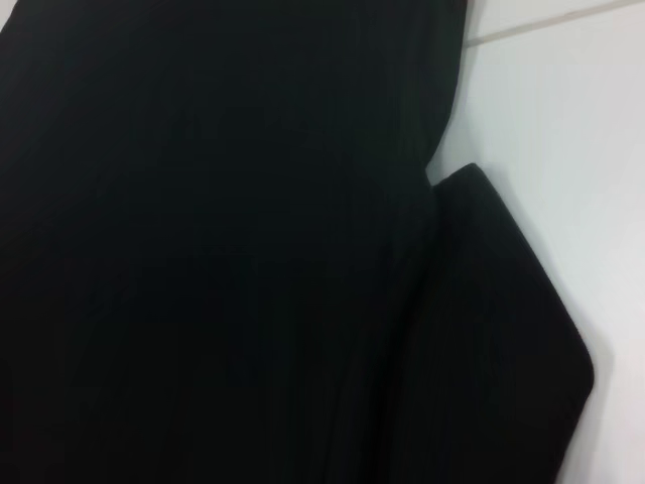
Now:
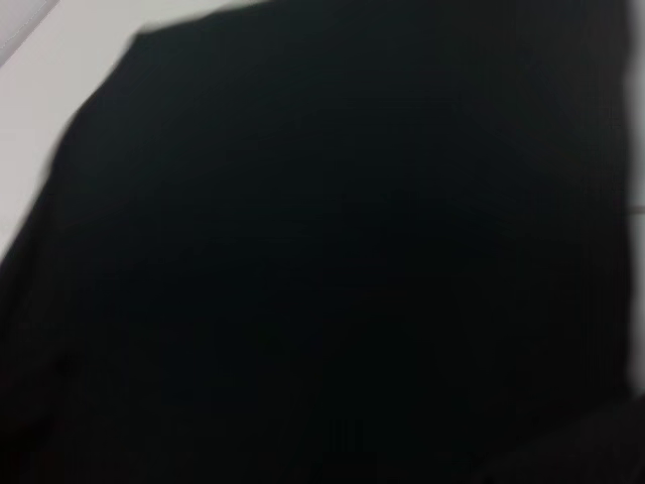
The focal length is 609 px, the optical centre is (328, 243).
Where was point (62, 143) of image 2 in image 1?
out of view
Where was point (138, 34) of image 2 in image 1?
out of view
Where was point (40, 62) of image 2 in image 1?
out of view
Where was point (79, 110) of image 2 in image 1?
out of view
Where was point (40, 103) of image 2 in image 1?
out of view
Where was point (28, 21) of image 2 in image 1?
out of view
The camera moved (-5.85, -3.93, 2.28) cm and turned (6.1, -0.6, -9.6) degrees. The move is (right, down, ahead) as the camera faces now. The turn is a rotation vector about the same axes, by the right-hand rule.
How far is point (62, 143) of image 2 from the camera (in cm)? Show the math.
Same point in image 1: out of view, so can't triangulate
Depth ≈ 62.7 cm
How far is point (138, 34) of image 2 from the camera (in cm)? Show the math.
Same point in image 1: out of view, so can't triangulate
Depth ≈ 75.4 cm
